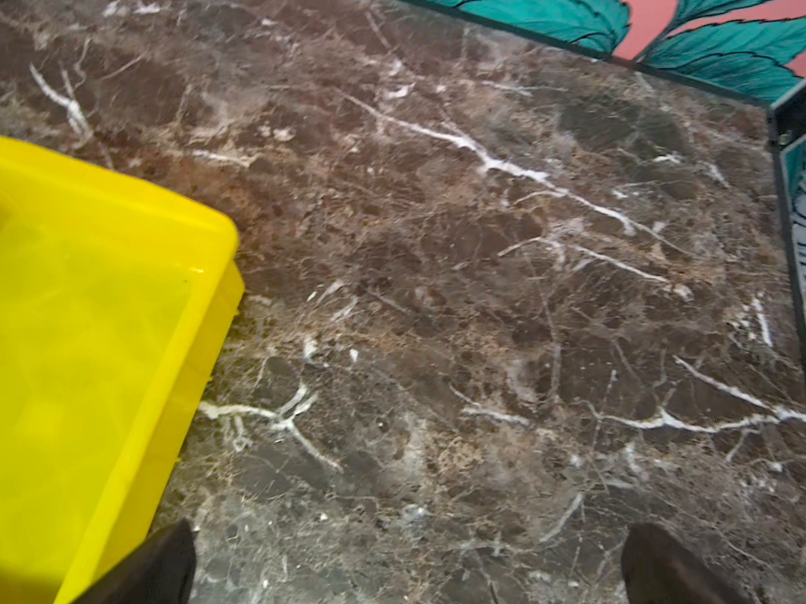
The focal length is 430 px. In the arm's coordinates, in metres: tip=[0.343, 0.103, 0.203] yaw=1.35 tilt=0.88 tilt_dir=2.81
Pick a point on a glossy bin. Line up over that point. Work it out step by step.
Glossy bin: at (168, 410)
Where the gripper would land: (363, 508)
Error right in the picture ~ -0.101 m
Error up in the picture ~ 0.042 m
Picture right, in the arm's axes = (cos(yaw), sin(yaw)) = (cos(1.35), sin(1.35)) = (0.219, 0.976)
Picture up, in the arm's axes = (-sin(yaw), cos(yaw)) = (-0.976, 0.219)
Move = error right * picture right + error up * picture up = -0.101 * (0.219, 0.976) + 0.042 * (-0.976, 0.219) = (-0.063, -0.089) m
Goal = tip + move = (0.343, 0.103) + (-0.063, -0.089) = (0.280, 0.014) m
Length of the move = sqrt((-0.063)**2 + (-0.089)**2) = 0.109 m
Already lined up (within 0.02 m)? 0.109 >= 0.02, so no
